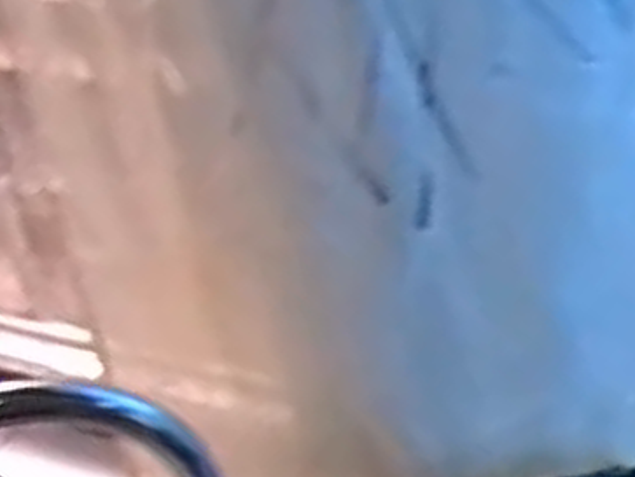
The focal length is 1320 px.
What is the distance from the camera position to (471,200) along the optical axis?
2.615 feet

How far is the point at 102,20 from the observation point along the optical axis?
0.98 metres

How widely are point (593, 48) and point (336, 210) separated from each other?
0.19 meters

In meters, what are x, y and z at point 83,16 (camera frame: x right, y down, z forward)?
(-0.161, -0.153, 0.960)

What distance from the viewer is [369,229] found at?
82.3cm

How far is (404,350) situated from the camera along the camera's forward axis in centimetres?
89.0

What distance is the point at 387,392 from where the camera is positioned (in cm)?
91.5

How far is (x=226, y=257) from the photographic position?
104.4 centimetres

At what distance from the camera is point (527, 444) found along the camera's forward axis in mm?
903

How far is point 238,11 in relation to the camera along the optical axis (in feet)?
2.59

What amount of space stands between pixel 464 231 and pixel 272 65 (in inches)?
6.10

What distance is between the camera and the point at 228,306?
1.12 m

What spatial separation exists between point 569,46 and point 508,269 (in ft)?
0.50

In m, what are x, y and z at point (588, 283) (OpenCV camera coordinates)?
(0.165, 0.027, 0.796)

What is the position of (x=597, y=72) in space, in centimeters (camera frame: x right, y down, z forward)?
(15.7, -9.4, 74.1)

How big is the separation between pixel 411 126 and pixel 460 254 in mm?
109

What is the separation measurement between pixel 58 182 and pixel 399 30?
0.24 metres

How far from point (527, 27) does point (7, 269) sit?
0.64 metres
